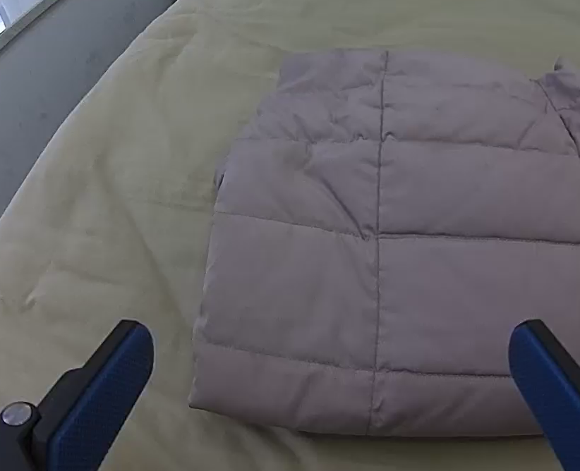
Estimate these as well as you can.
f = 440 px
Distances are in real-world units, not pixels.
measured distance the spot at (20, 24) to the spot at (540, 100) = 137.9 centimeters.
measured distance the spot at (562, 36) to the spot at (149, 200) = 65.3 centimeters.
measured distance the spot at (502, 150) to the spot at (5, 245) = 48.4 centimeters.
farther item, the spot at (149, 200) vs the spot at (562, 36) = The spot at (562, 36).
